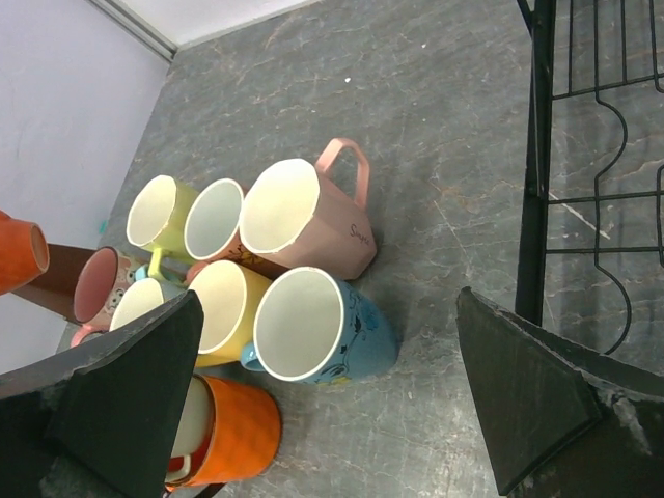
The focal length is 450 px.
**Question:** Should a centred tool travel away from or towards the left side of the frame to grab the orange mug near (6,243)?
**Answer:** towards

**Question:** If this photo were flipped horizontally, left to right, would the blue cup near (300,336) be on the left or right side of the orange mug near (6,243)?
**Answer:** left

